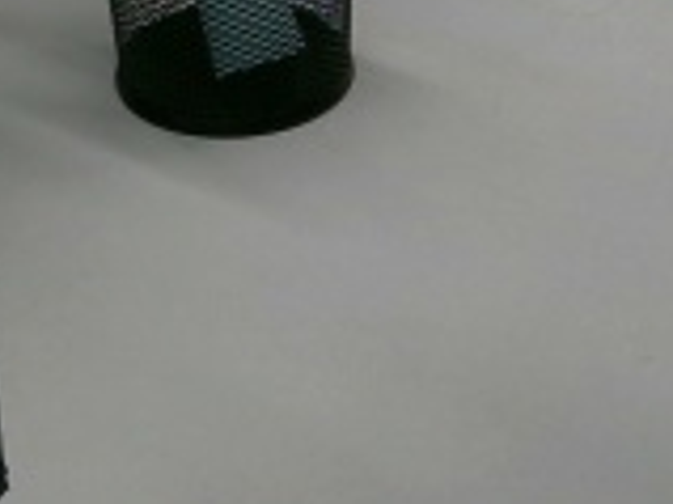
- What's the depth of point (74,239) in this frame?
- 257 mm
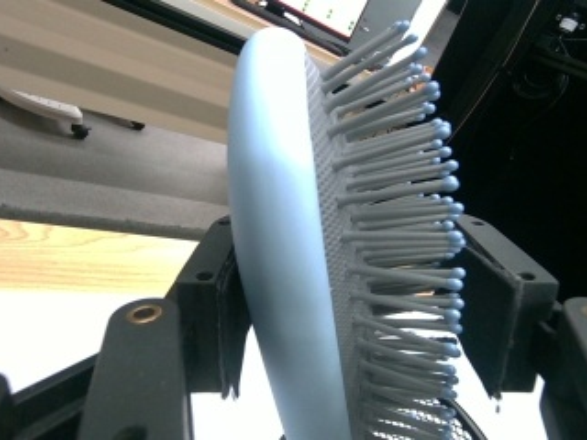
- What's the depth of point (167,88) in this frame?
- 1228 mm
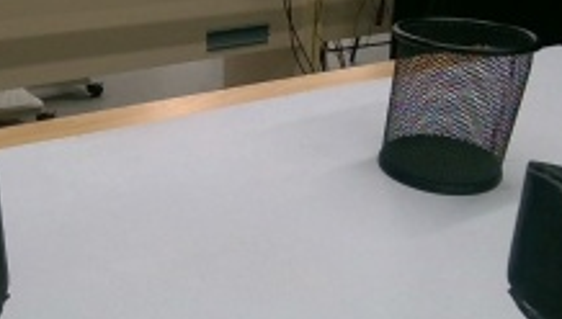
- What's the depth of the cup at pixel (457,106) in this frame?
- 361 mm
